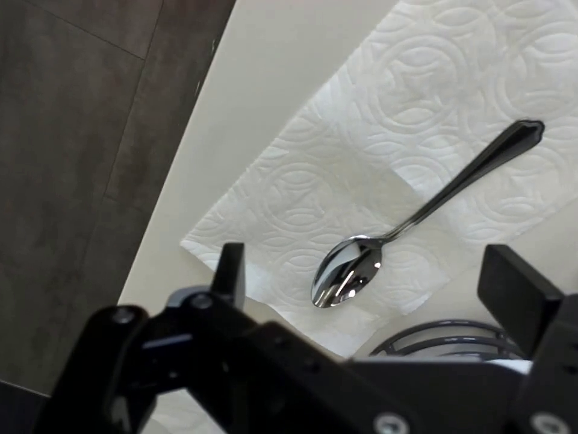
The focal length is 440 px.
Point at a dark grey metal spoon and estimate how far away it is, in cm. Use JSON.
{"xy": [349, 272], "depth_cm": 32.8}
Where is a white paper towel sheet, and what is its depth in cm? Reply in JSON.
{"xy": [305, 187], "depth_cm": 30.1}
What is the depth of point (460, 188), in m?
0.29
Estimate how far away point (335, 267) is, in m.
0.33
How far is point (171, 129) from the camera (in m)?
1.22
